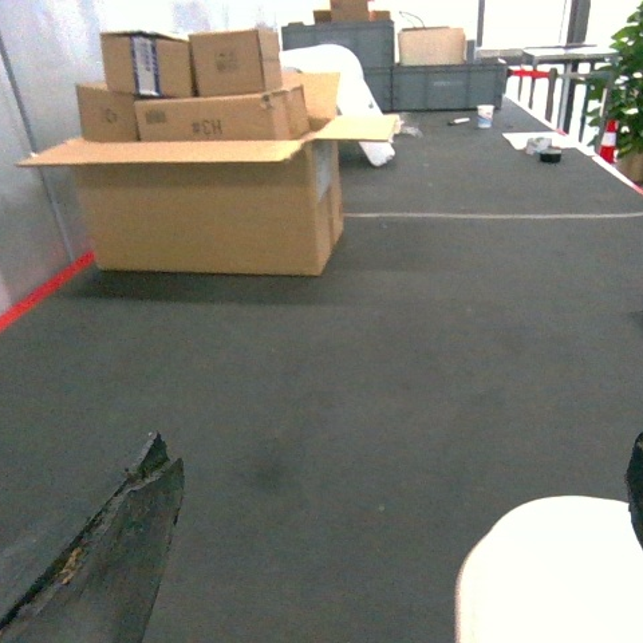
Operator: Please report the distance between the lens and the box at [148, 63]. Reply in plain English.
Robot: From the viewpoint of this photo, the box at [148, 63] is 92.8 cm away.
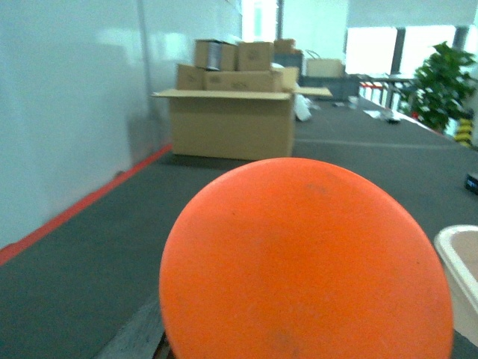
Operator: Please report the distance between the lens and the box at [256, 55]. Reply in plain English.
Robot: From the viewpoint of this photo, the box at [256, 55] is 105.9 cm away.
